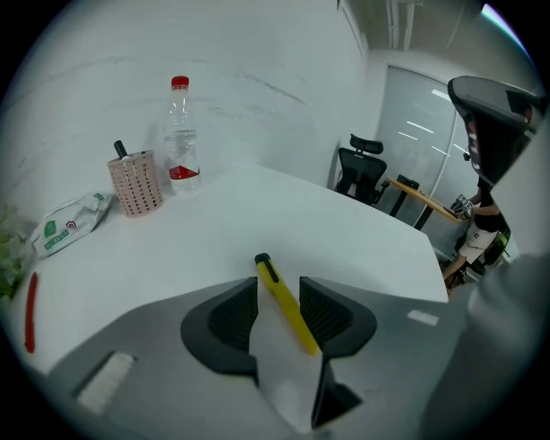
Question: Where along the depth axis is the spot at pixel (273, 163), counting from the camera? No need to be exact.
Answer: 550 mm

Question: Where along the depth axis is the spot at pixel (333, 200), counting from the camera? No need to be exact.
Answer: 305 mm

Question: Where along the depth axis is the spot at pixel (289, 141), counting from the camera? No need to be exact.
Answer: 557 mm

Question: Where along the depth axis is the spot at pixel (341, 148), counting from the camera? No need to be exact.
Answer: 1128 mm

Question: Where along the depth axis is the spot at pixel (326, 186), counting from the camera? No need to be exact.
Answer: 1361 mm

